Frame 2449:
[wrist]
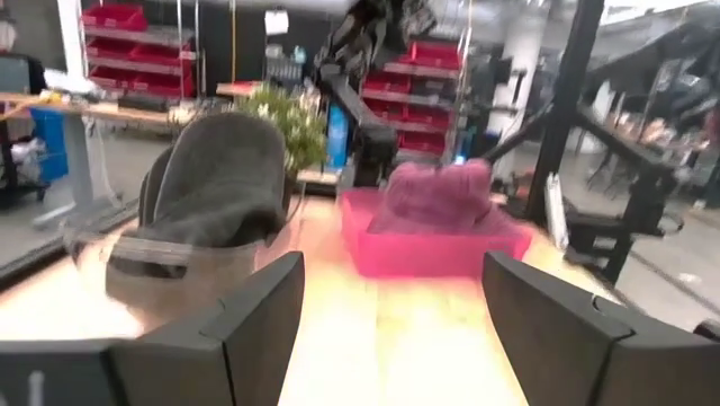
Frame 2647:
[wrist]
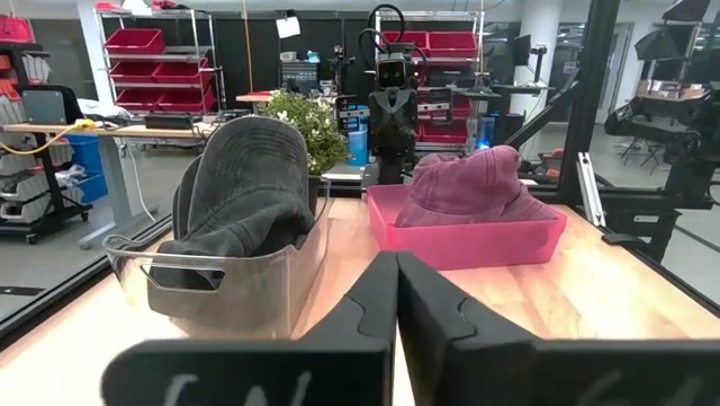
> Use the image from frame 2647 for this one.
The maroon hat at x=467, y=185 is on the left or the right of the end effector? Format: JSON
{"estimate": "right"}
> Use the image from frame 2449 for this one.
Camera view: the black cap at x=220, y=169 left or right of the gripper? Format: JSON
{"estimate": "left"}
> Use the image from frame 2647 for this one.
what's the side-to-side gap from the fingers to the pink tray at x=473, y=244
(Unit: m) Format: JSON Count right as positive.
{"right_m": 0.142}
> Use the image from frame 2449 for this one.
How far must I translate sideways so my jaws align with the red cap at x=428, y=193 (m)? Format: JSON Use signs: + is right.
{"right_m": 0.078}
